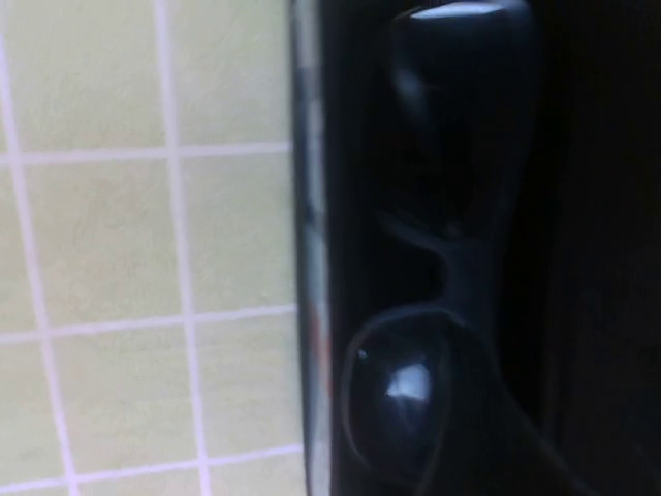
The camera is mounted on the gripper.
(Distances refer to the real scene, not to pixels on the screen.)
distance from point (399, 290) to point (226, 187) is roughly six centimetres
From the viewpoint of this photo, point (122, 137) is sixteen centimetres away.
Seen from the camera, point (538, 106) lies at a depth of seventeen centimetres.
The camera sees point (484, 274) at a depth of eighteen centimetres.
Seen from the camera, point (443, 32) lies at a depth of sixteen centimetres.
